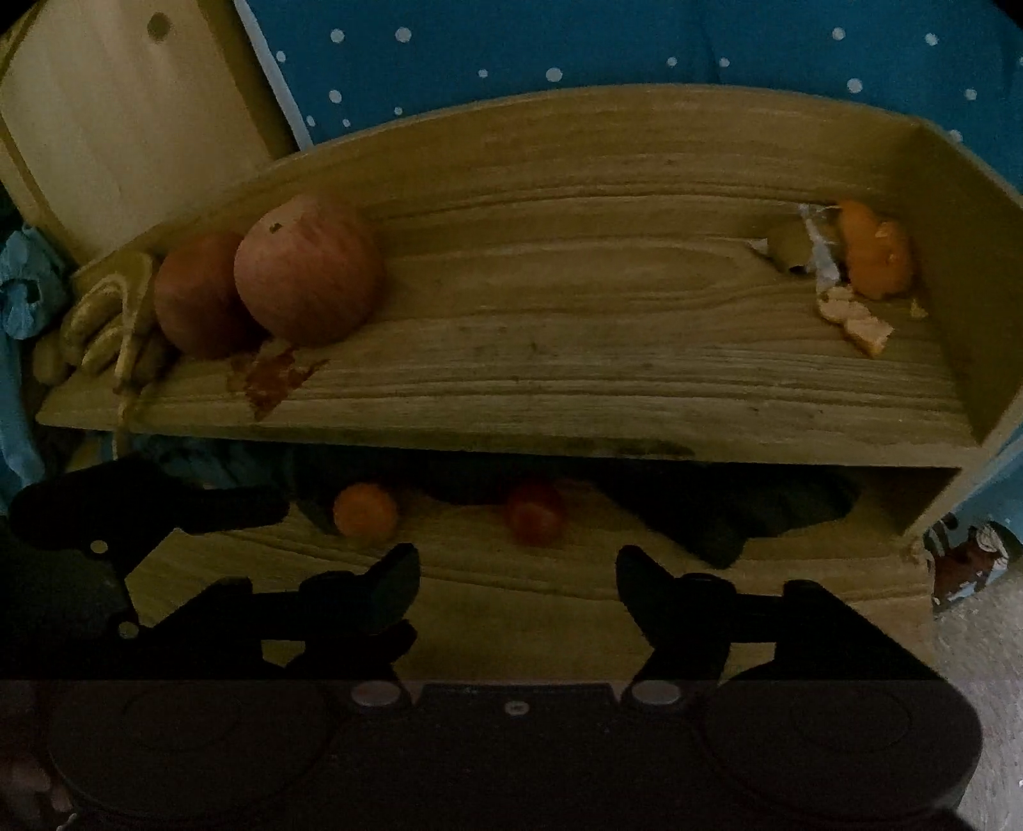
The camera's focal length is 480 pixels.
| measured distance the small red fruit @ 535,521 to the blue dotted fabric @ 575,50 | 0.189 m |
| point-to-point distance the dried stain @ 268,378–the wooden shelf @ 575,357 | 0.137 m |
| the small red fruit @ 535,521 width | 0.024 m |
